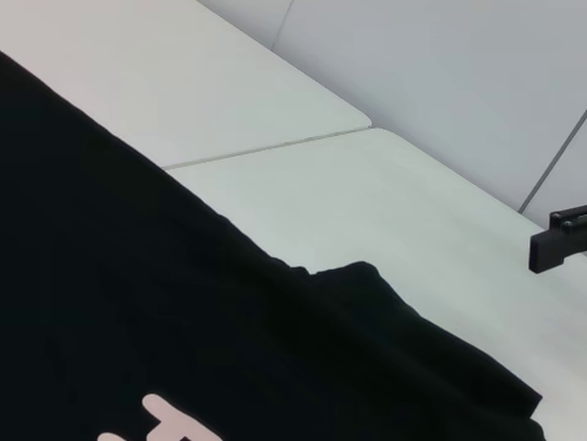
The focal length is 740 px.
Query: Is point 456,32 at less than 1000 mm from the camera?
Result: Yes.
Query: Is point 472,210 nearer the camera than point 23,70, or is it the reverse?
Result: Point 23,70.
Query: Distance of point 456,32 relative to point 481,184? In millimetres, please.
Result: 174 mm.
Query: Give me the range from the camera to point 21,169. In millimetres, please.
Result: 474 mm.
